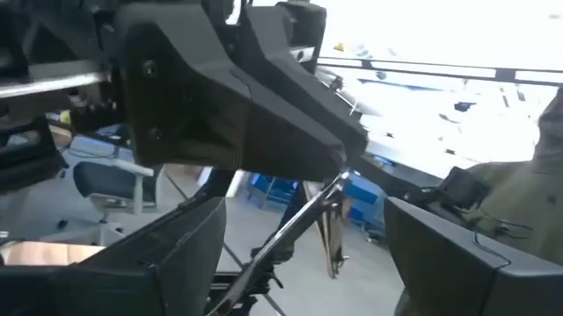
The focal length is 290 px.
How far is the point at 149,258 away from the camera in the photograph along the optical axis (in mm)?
60

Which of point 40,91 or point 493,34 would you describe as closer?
point 40,91

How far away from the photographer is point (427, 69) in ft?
8.95

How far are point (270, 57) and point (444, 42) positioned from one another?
10.023 ft

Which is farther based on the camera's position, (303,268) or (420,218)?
(303,268)

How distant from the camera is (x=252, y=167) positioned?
4.11 inches

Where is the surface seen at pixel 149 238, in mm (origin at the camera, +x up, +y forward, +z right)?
(-19, 70, -33)

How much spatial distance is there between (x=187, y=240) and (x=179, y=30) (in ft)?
0.23

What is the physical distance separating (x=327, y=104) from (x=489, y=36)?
9.680ft

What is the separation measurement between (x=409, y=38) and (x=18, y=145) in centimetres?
321.0

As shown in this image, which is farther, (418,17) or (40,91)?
(418,17)

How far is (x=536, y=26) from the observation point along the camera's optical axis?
2.09 metres

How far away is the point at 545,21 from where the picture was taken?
2037mm

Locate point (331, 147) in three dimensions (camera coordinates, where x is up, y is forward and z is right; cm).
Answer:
(0.4, 9.0, 1.5)

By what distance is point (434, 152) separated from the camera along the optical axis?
4.35 meters

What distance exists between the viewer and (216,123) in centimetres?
10.4

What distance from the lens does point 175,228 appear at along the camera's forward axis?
0.07 meters

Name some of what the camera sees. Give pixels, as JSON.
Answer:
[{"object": "thin dangling strip", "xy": [332, 229]}]
